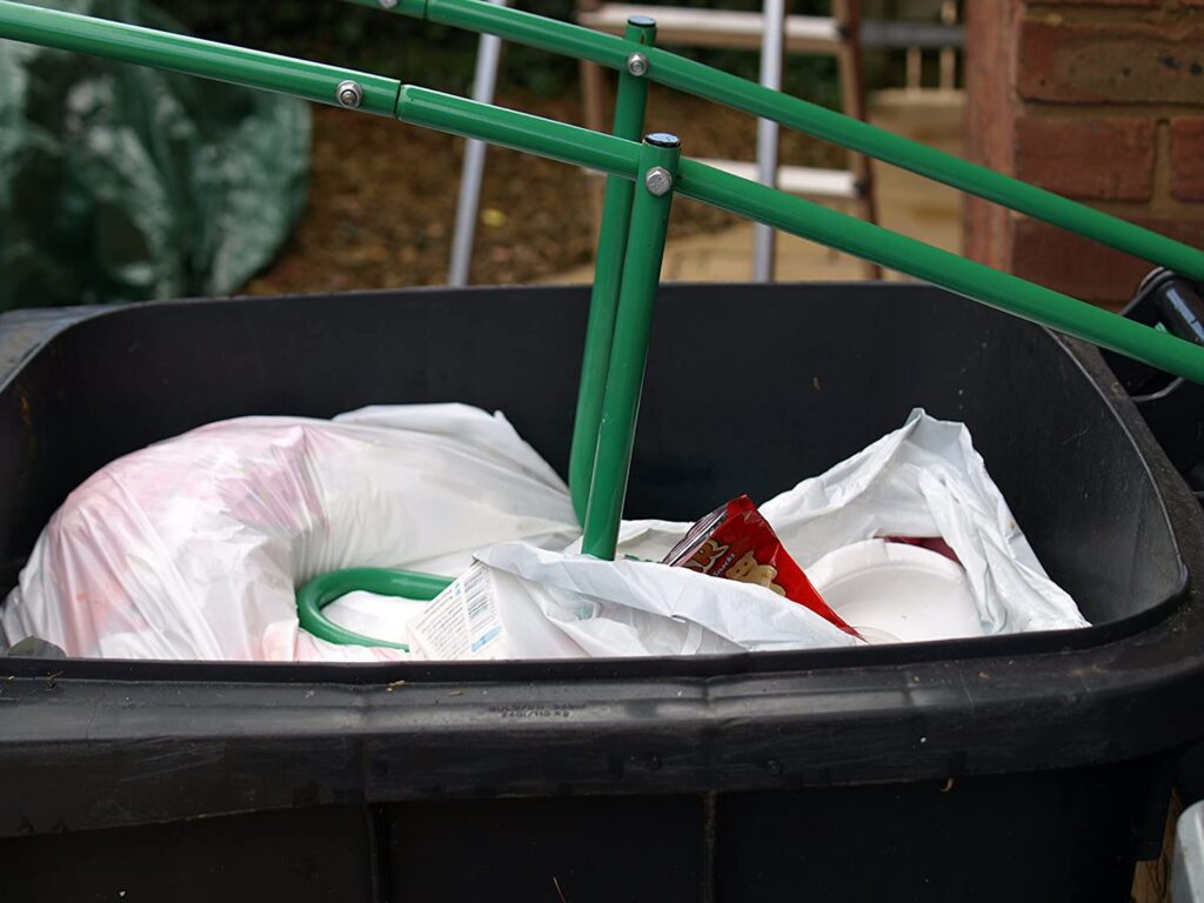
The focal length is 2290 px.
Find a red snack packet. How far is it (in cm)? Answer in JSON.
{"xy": [748, 555], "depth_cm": 125.8}
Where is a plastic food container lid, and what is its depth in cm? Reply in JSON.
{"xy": [897, 593], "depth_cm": 135.6}
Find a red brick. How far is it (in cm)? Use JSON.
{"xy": [1088, 155], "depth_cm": 165.8}
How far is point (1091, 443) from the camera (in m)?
1.315
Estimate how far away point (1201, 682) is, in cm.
106.2
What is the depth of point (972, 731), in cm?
104.7
